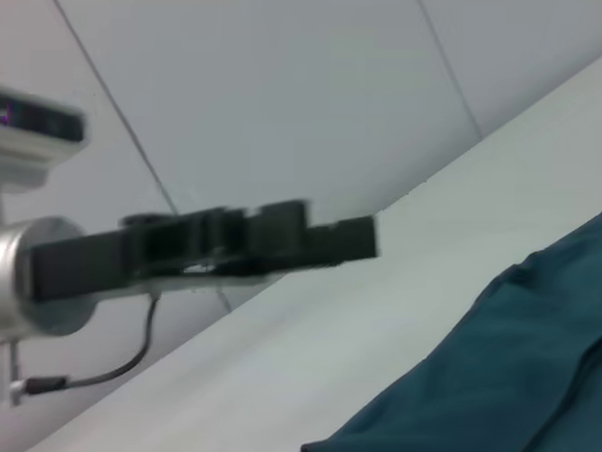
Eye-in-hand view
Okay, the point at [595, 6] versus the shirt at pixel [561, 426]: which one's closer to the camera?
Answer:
shirt at pixel [561, 426]
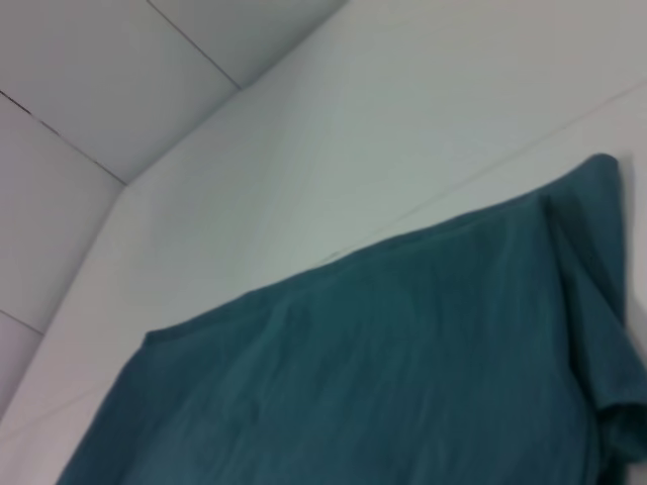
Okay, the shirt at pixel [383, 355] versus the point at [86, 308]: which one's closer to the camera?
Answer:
shirt at pixel [383, 355]
